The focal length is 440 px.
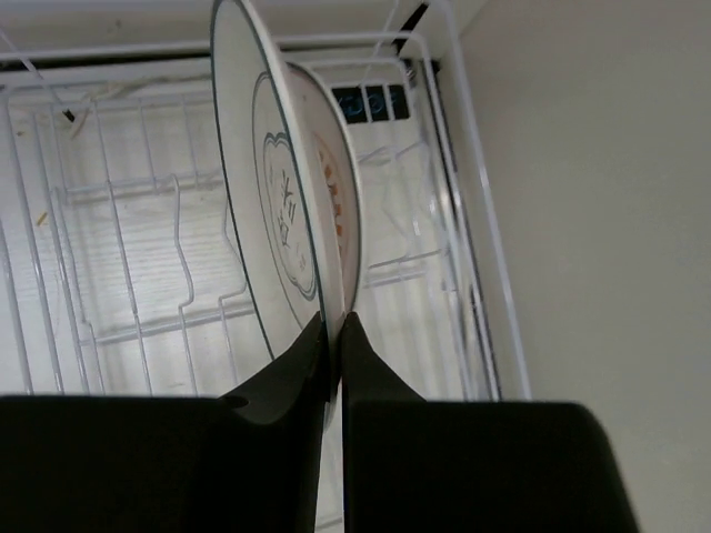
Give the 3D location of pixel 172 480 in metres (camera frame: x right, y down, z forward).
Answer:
(-0.013, 0.014, 0.030)

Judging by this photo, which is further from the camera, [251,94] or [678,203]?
[678,203]

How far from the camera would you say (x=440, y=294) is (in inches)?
16.03

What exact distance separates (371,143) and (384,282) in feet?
0.415

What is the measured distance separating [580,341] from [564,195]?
11.2cm

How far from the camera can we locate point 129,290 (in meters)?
0.340

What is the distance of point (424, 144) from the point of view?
409 millimetres

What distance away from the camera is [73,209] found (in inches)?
13.10

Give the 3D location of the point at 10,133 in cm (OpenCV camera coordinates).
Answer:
(-26.0, -10.5, 32.4)

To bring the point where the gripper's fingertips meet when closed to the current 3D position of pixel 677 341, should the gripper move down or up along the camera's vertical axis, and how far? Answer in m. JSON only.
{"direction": "down", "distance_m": 0.024}

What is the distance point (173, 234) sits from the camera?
35.0cm

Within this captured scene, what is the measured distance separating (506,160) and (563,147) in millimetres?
66

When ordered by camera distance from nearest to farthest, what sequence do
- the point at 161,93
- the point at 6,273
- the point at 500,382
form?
the point at 6,273 < the point at 161,93 < the point at 500,382

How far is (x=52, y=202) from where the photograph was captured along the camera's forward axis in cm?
32.9

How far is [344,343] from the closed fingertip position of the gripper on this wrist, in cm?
3.9

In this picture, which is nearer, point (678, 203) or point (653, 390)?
point (678, 203)

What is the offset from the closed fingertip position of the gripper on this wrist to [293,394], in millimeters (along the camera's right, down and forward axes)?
(-5, 5, -71)

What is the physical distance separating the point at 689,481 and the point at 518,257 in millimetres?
194

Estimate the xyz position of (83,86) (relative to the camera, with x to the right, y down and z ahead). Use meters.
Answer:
(-0.214, -0.147, 0.338)

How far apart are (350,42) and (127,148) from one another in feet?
0.687

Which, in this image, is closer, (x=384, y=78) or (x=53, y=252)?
(x=53, y=252)

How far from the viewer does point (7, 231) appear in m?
0.321

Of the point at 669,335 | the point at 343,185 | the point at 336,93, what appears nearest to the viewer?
the point at 343,185

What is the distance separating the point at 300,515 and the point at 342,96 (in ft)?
1.221

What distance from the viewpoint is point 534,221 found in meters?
0.353

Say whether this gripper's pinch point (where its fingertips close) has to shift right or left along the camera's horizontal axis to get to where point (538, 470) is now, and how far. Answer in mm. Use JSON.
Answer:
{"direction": "right", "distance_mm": 19}

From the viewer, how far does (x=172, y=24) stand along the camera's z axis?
328 millimetres
